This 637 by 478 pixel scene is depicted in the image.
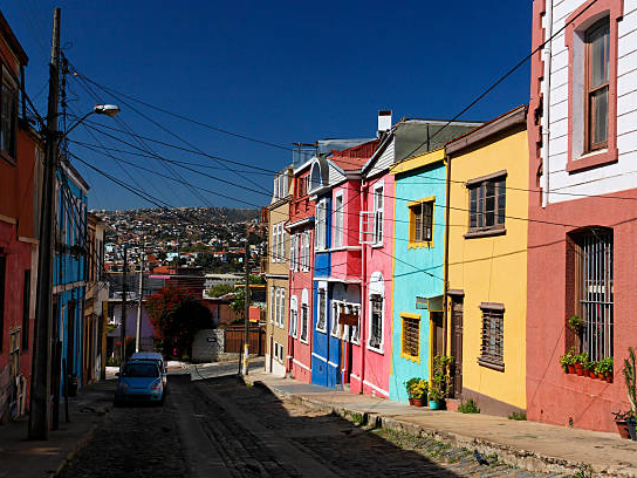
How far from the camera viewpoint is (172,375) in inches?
1688

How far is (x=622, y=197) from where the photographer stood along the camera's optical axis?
992 cm

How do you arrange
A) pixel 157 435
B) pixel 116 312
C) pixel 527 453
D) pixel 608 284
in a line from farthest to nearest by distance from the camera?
pixel 116 312
pixel 157 435
pixel 608 284
pixel 527 453

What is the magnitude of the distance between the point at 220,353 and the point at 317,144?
23.7 metres

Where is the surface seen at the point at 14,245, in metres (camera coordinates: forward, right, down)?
(14.32, -6.31, 0.13)

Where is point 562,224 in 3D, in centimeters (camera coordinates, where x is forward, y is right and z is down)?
(1143, 407, -24)

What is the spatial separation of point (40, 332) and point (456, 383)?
366 inches

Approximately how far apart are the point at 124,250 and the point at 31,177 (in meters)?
23.8

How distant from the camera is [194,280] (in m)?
64.3

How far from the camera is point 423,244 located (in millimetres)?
18044

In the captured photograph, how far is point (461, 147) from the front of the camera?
1550 cm

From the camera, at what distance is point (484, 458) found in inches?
378

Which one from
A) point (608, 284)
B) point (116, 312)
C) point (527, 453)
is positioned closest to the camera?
point (527, 453)

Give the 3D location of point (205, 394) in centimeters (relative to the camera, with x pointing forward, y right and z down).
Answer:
(2971, -488, 670)

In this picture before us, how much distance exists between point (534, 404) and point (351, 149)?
17.0 meters

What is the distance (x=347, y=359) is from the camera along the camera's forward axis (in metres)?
24.9

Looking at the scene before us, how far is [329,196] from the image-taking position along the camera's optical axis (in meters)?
26.6

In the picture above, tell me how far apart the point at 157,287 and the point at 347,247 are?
148 ft

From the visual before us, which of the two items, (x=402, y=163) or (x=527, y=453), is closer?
(x=527, y=453)

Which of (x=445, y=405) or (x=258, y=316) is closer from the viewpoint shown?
(x=445, y=405)

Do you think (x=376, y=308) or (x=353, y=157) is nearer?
(x=376, y=308)

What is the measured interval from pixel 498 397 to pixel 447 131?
33.5 feet

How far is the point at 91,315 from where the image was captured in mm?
32011
